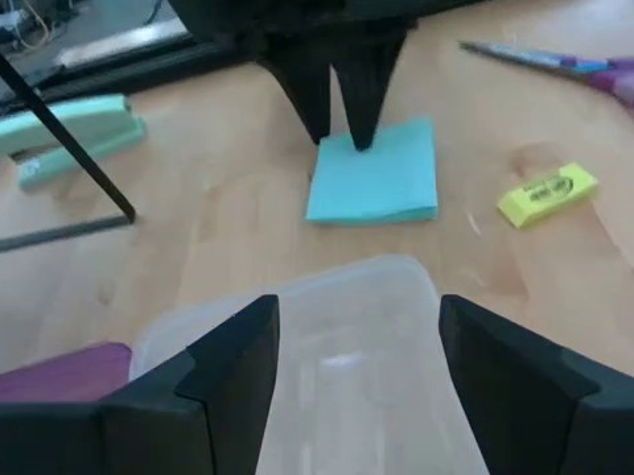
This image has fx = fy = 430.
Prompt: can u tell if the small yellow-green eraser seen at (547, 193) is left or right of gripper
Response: right

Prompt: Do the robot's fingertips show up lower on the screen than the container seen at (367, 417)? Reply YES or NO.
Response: NO

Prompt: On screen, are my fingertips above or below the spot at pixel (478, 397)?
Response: above

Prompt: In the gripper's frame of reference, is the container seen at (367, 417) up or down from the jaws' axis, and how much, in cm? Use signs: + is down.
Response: 7.7

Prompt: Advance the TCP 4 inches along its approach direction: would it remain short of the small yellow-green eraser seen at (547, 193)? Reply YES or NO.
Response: YES

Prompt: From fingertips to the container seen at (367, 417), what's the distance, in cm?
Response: 9.1

